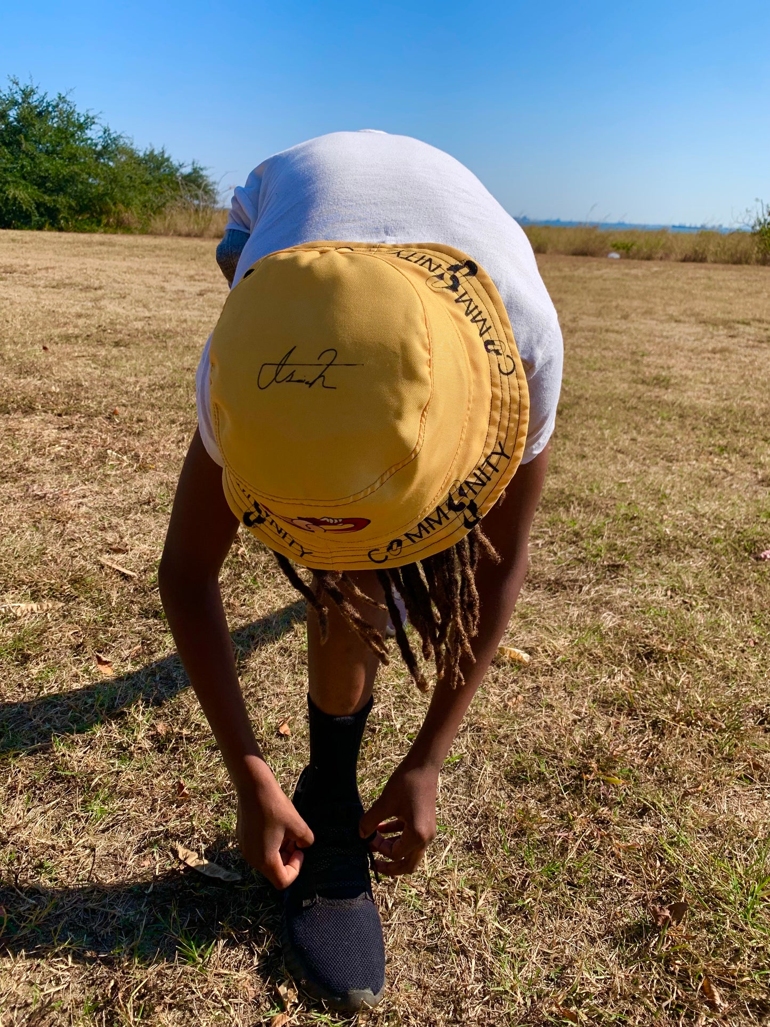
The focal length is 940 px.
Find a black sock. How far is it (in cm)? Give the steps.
Position in the image: (335, 752)
Opposite edges: (334, 800), (337, 717)
Size in pixels = √((337 - 334)² + (800 - 717)²) = 83 px
Actual size ≈ 10.5 cm
Depth = focal length × actual size / size in pixels = 940 × 10.5 / 83 = 118.9 cm
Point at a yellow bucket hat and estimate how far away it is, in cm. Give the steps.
Position in the image: (366, 403)
Opposite edges: (345, 569), (385, 245)
Size in pixels = √((385 - 345)² + (569 - 245)²) = 326 px
Actual size ≈ 26.4 cm
Depth = focal length × actual size / size in pixels = 940 × 26.4 / 326 = 76.1 cm
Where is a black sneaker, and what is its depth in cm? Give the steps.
Position in the image: (333, 909)
Opposite edges: (308, 767), (343, 1010)
Size in pixels = √((343 - 308)² + (1010 - 767)²) = 246 px
Actual size ≈ 28.4 cm
Depth = focal length × actual size / size in pixels = 940 × 28.4 / 246 = 108.5 cm
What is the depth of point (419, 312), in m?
0.747
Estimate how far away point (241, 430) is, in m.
0.751
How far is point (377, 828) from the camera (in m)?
1.130
